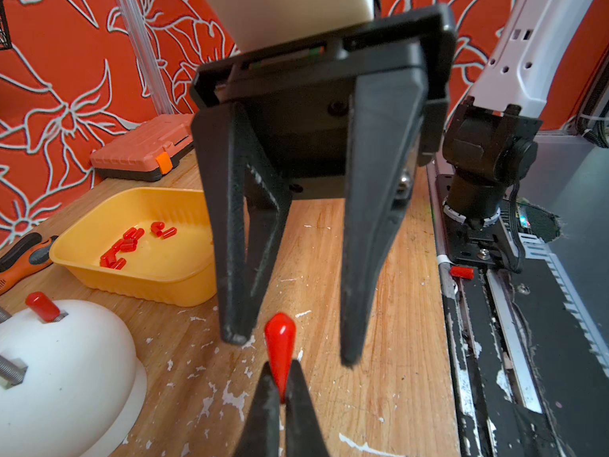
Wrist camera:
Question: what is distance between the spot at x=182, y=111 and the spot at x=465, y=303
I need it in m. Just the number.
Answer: 0.850

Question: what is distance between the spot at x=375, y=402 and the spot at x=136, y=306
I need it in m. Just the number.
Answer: 0.294

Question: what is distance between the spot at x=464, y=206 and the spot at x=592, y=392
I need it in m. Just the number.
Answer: 0.208

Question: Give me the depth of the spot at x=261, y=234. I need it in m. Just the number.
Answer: 0.121

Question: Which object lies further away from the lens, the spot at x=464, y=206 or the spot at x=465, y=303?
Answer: spot at x=464, y=206

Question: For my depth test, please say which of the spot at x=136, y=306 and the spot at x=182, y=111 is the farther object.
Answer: spot at x=182, y=111

